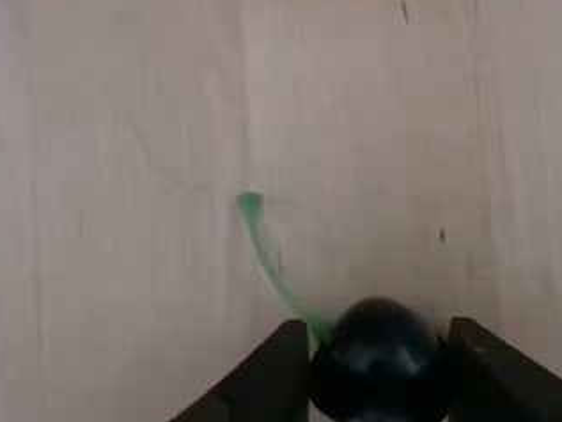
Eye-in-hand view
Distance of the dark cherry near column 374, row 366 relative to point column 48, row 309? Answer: Somewhere around 7.2 centimeters.
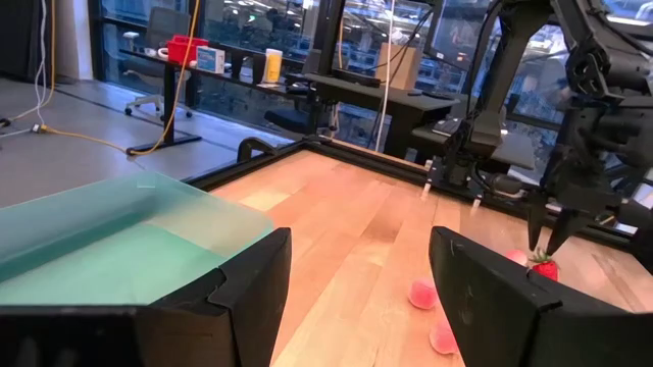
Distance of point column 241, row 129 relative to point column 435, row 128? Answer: Somewhere around 307.6 centimeters.
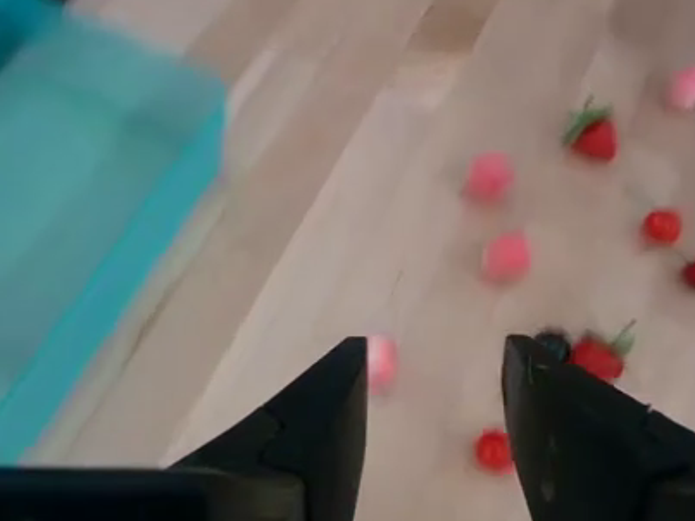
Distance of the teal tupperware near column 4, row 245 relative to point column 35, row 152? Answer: Somewhere around 6.7 centimeters.
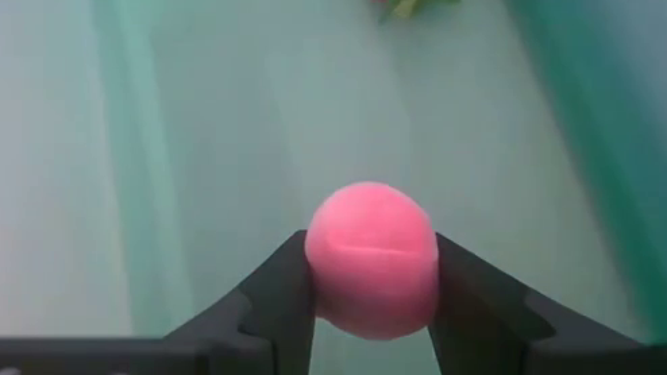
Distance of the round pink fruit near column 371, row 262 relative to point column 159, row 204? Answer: Somewhere around 11.2 centimeters.
